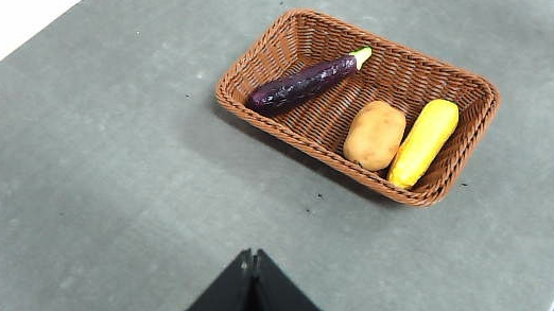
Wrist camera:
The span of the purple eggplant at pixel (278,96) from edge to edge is 0.035 m.
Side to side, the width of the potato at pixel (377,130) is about 0.061 m.
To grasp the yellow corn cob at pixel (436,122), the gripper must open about 0.037 m.
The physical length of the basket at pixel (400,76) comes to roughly 0.299 m.
